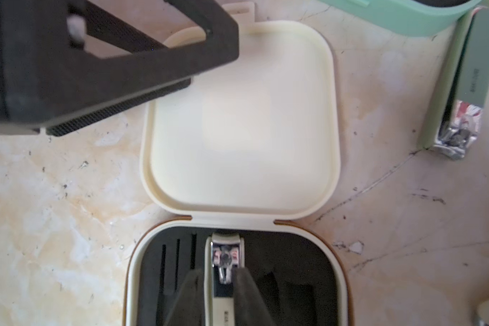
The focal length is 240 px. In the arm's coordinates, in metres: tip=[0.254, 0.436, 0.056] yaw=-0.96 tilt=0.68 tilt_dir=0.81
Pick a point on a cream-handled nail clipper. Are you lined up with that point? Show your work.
Cream-handled nail clipper: at (222, 314)
Where the gripper would land if lowered vertically: (220, 277)
Error right in the image ≈ 0.001 m
Error up in the image ≈ -0.016 m
Image right, in the arm's axes = (cos(yaw), sin(yaw)) = (cos(-0.96), sin(-0.96)) = (0.574, -0.819)
Image up, in the arm's axes = (-sin(yaw), cos(yaw)) = (0.819, 0.574)
Move = error right · image right + error up · image up = 0.001 · (0.574, -0.819) + (-0.016) · (0.819, 0.574) = (-0.013, -0.010) m
Target = tip + move = (0.254, 0.436) + (-0.013, -0.010) = (0.241, 0.426) m
Length of the move = √((-0.013)² + (-0.010)²) = 0.016 m
Lined up (within 0.02 m)? 0.016 < 0.02, so yes
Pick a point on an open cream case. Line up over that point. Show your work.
Open cream case: at (129, 296)
Where the gripper would land if lowered vertically: (220, 277)
Error right in the image ≈ -0.049 m
Error up in the image ≈ -0.012 m
Image right, in the arm's axes = (cos(yaw), sin(yaw)) = (cos(-0.96), sin(-0.96)) = (0.574, -0.819)
Image up, in the arm's axes = (-sin(yaw), cos(yaw)) = (0.819, 0.574)
Move = error right · image right + error up · image up = -0.049 · (0.574, -0.819) + (-0.012) · (0.819, 0.574) = (-0.038, 0.033) m
Target = tip + move = (0.254, 0.436) + (-0.038, 0.033) = (0.216, 0.469) m
Length of the move = √((-0.038)² + 0.033²) = 0.050 m
Lined up before moving (within 0.02 m)? 0.050 ≥ 0.02, so no
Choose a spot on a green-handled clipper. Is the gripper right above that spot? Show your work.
Green-handled clipper: at (470, 85)
Where the gripper would land if lowered vertically: (220, 277)
Error right in the image ≈ 0.126 m
Error up in the image ≈ 0.089 m
Image right, in the arm's axes = (cos(yaw), sin(yaw)) = (cos(-0.96), sin(-0.96)) = (0.574, -0.819)
Image up, in the arm's axes = (-sin(yaw), cos(yaw)) = (0.819, 0.574)
Move = error right · image right + error up · image up = 0.126 · (0.574, -0.819) + 0.089 · (0.819, 0.574) = (0.145, -0.052) m
Target = tip + move = (0.254, 0.436) + (0.145, -0.052) = (0.399, 0.384) m
Length of the move = √(0.145² + (-0.052)²) = 0.154 m
Lined up (within 0.02 m)? 0.154 ≥ 0.02, so no
